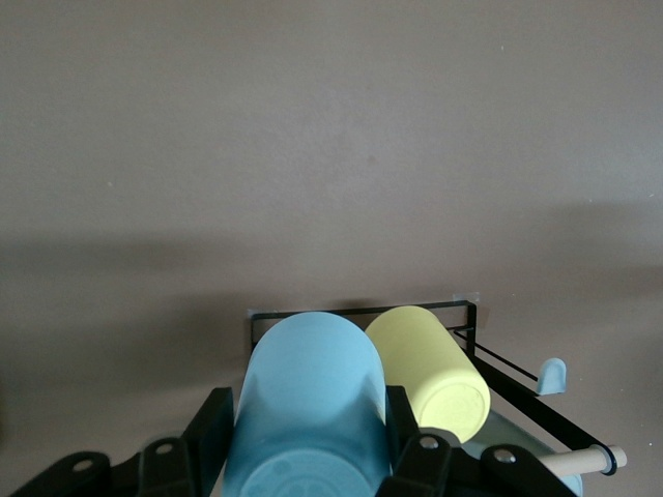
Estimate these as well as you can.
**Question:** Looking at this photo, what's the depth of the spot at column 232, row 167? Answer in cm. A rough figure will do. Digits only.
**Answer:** 35

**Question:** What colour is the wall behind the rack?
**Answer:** The wall is a greyish beige.

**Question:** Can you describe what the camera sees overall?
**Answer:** Upside-down cups sit in a black-framed rack or holder against a plain wall. Black gripper parts reach in from the bottom edge, and a pale rod and a small rounded tab stick out on the right. Soft shadows fall across the wall.

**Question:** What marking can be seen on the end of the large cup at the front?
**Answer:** It has a raised circular ring on its base.

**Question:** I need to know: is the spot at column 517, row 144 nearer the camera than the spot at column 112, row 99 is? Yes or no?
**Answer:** no

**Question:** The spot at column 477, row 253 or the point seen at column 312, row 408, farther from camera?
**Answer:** spot at column 477, row 253

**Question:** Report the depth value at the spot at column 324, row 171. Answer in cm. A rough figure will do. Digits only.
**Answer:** 37

